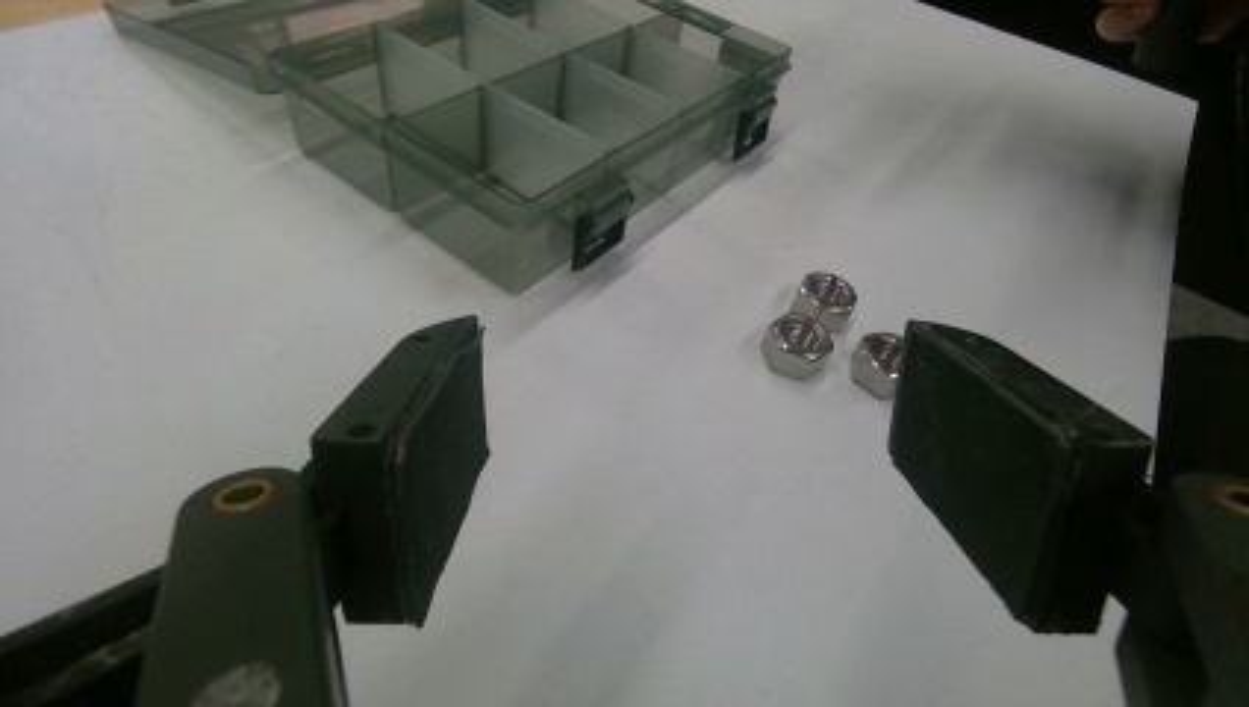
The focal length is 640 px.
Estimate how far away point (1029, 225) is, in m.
0.31
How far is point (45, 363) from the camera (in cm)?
18.6
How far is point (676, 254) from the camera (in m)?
0.26
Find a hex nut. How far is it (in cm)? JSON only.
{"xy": [826, 299], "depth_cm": 24.0}
